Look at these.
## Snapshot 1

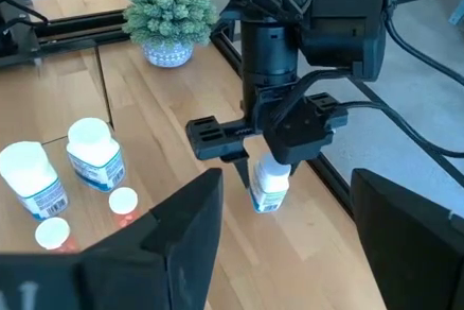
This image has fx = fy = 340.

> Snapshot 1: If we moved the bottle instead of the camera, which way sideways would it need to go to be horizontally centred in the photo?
Right.
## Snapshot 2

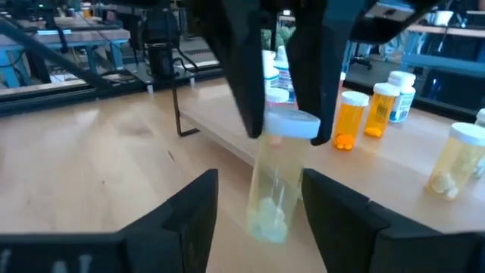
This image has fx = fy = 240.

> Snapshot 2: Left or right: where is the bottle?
Right.
